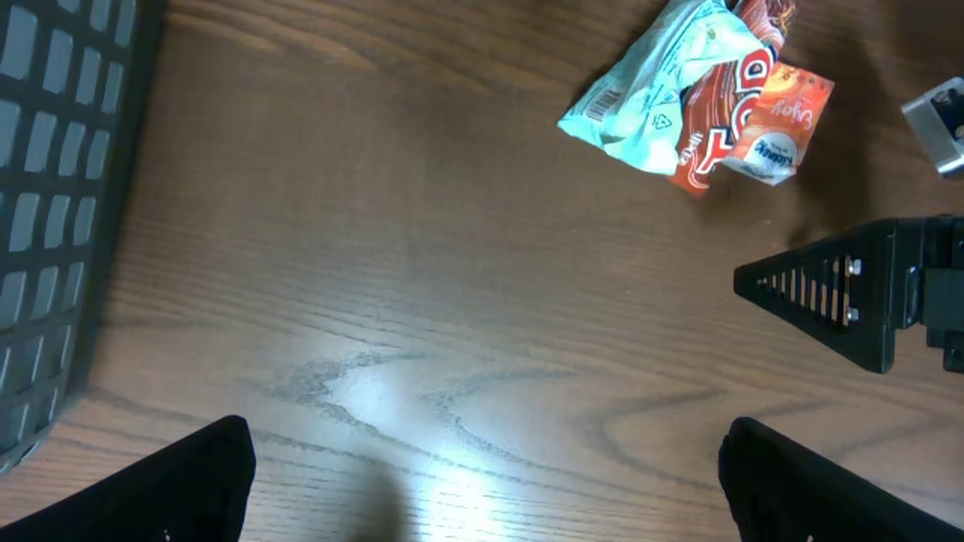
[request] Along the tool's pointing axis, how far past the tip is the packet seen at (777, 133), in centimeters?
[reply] 24.9 centimetres
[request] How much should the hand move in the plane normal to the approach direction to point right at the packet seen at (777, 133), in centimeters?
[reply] 18.8 centimetres to the right and 1.5 centimetres up
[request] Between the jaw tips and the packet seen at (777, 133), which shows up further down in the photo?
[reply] the jaw tips
